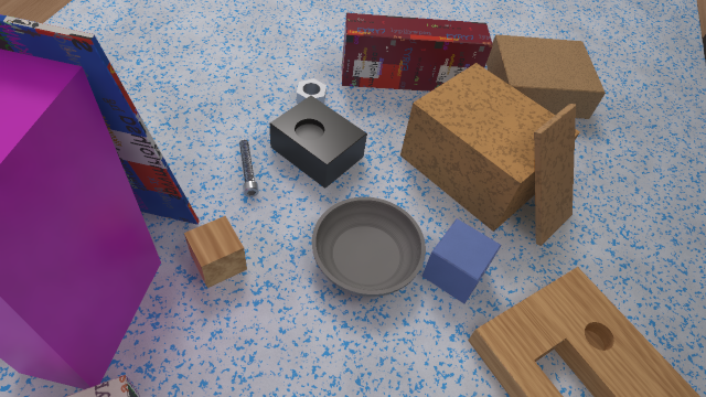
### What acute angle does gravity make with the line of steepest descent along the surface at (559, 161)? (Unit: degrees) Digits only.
25

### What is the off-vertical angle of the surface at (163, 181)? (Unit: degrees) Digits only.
12

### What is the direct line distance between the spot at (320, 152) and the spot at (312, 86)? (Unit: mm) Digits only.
104

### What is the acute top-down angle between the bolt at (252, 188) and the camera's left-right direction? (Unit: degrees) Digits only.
77

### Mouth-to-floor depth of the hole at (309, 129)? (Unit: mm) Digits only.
6

